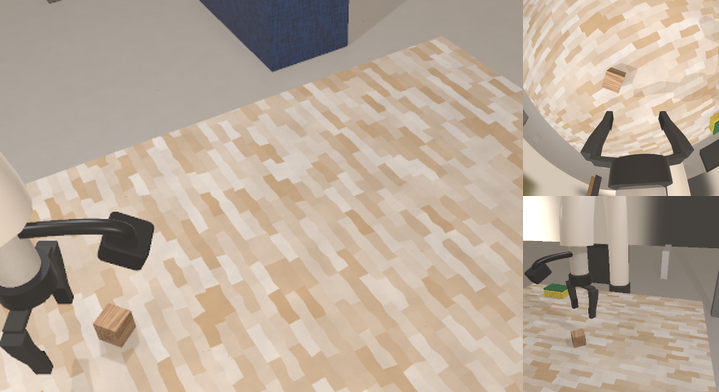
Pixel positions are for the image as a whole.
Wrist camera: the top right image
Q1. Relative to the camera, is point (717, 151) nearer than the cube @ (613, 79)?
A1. no

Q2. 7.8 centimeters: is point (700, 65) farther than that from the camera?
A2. yes

